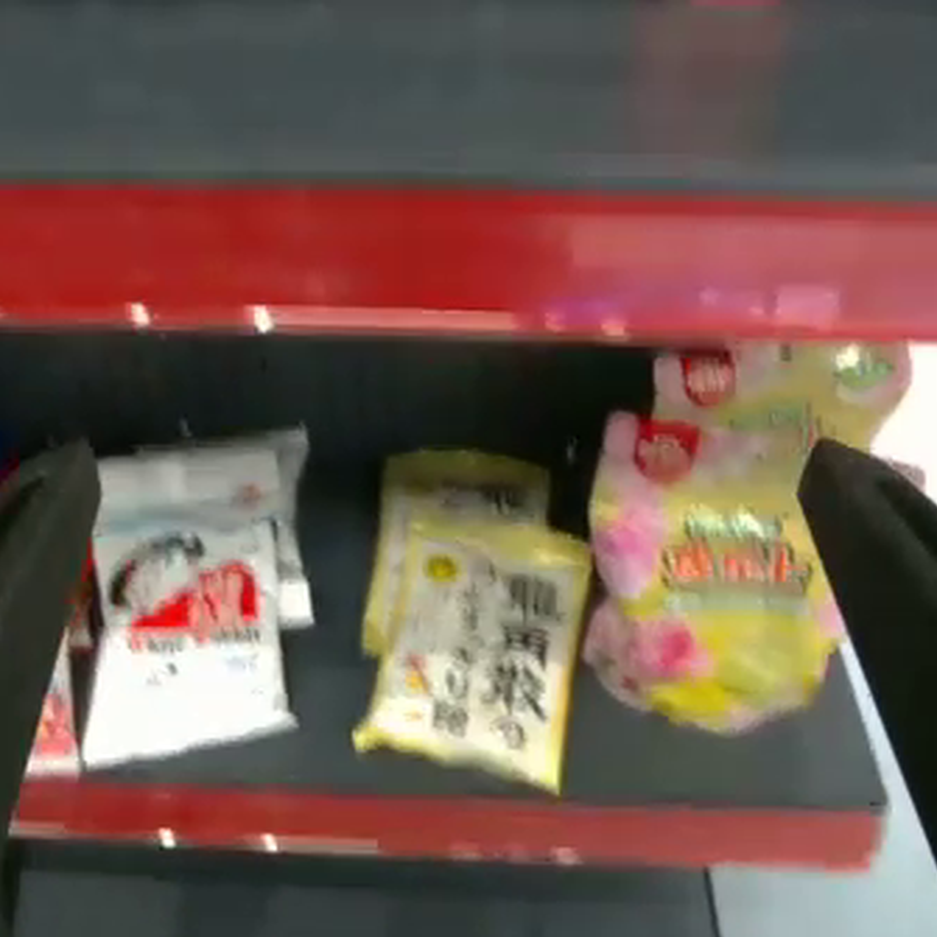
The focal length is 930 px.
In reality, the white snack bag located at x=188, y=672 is 12 cm wide.
